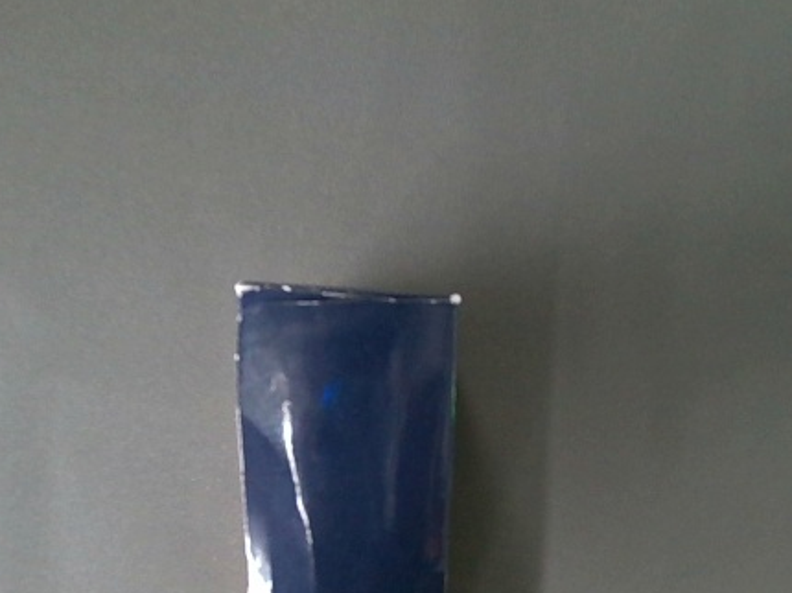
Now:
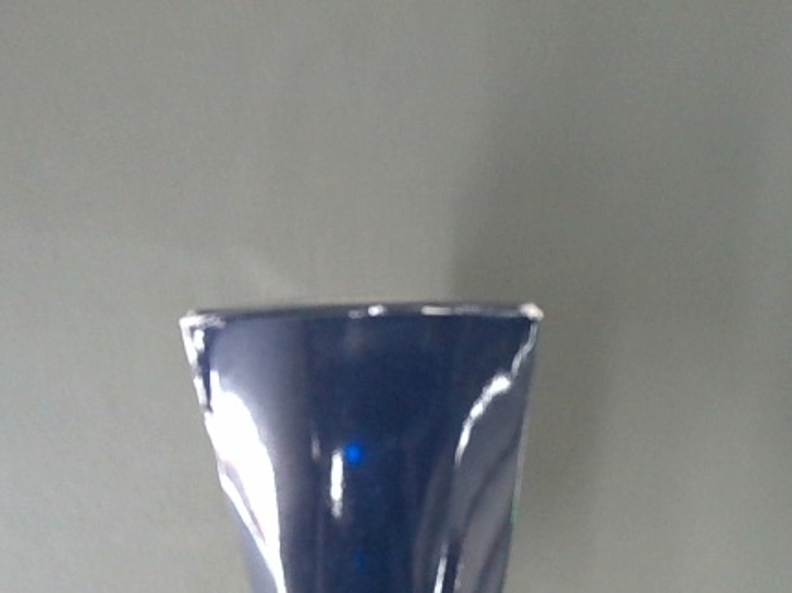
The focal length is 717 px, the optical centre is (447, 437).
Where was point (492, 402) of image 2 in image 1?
moved
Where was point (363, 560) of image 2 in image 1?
moved
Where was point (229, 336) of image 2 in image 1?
moved
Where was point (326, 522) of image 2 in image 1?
moved
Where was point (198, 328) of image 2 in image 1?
moved
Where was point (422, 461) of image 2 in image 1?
moved
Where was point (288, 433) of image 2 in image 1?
moved
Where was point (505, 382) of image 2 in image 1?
moved
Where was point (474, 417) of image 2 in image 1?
moved
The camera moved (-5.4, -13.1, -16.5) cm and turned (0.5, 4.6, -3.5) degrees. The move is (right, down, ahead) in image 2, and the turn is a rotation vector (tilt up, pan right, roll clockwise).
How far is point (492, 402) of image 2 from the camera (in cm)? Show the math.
Match in image 1: it moved, so can't triangulate
Estimated depth ~ 8.2 cm
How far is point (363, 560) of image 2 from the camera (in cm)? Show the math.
Match in image 1: it moved, so can't triangulate
Estimated depth ~ 8.4 cm
